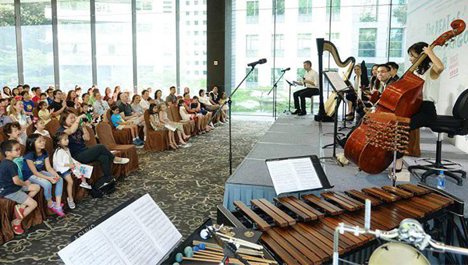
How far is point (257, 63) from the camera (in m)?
5.57
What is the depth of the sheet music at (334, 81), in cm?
499.2
